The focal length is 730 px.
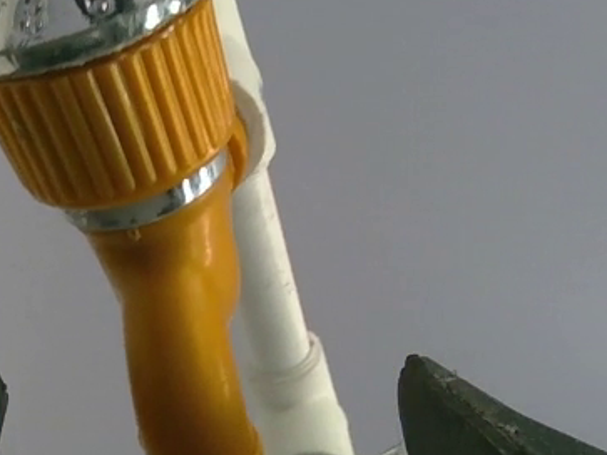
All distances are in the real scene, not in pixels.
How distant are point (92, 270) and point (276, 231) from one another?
0.429m

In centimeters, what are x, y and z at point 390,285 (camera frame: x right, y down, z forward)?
(7.6, 5.3, 66.3)

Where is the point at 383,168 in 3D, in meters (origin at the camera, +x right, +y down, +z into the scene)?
(0.067, -0.050, 0.640)

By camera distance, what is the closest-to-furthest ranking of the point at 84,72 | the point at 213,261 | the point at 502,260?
the point at 84,72
the point at 213,261
the point at 502,260

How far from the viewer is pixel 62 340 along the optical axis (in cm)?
64.2

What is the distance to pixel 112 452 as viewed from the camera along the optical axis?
0.670 meters

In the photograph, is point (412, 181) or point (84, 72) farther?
point (412, 181)

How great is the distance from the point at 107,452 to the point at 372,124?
1.280 feet

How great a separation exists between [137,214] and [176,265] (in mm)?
11

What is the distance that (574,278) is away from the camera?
67.8 centimetres

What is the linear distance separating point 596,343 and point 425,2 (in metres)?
0.346

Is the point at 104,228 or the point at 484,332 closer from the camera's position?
the point at 104,228

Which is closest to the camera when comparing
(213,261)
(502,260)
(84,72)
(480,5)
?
(84,72)

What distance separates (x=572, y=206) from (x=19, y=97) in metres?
0.629

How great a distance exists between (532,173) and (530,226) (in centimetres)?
4.7

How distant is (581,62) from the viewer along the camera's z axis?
63.4 cm

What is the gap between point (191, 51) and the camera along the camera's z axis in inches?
3.94

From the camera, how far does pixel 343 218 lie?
0.646m

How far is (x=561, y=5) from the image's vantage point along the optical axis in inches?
24.51

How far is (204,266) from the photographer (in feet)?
0.380

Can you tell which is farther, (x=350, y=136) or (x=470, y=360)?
(x=470, y=360)

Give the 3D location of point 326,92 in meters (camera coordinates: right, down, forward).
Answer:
(0.017, -0.111, 0.621)

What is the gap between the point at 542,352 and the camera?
69.2cm
